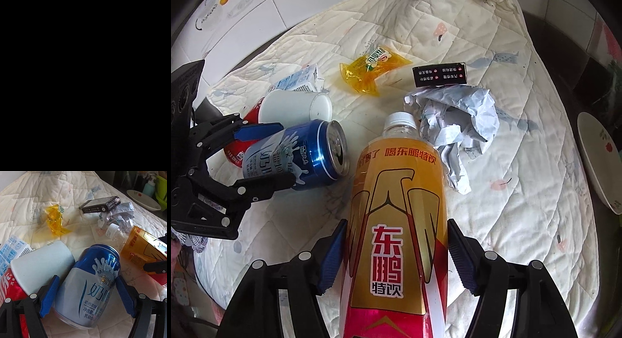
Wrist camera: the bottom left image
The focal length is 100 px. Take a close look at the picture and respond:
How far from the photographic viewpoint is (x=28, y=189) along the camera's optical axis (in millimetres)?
194

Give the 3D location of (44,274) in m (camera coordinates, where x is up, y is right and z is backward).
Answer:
(-0.026, -0.049, -0.113)

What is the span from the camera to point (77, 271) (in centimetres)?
10.7

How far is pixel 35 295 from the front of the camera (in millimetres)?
75

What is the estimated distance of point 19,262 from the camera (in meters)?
0.11

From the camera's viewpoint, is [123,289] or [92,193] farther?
[92,193]

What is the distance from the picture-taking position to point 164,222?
26.0cm

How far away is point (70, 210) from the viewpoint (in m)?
0.26

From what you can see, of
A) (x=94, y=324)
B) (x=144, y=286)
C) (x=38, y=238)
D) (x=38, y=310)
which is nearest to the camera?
(x=38, y=310)

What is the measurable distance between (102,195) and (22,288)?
0.35 m

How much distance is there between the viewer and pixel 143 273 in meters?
0.17

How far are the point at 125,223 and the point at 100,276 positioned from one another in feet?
0.41

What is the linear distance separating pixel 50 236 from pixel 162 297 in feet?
0.94

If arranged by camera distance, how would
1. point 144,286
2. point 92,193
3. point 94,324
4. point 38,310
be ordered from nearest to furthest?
point 38,310, point 94,324, point 144,286, point 92,193

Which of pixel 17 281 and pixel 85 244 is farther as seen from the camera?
pixel 85 244

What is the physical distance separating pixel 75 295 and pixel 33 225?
0.22 m

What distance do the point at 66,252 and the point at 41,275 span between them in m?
0.05

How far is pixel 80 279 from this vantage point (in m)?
0.10

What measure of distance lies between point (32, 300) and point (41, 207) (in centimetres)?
23.8

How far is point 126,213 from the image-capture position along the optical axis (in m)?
0.17

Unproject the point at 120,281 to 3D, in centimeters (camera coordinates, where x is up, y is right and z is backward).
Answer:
(-3.1, 4.2, -10.0)

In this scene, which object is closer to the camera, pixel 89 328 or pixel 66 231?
pixel 89 328

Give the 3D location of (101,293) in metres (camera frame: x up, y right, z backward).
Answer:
(-0.042, 0.019, -0.096)
